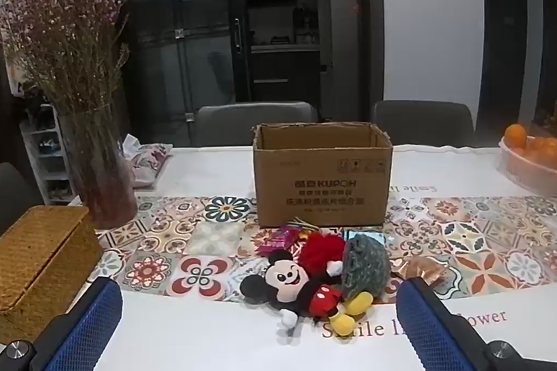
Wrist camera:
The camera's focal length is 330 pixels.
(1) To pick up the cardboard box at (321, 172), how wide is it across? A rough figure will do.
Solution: 0.23 meters.
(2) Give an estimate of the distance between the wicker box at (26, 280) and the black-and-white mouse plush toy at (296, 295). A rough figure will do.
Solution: 0.37 meters.
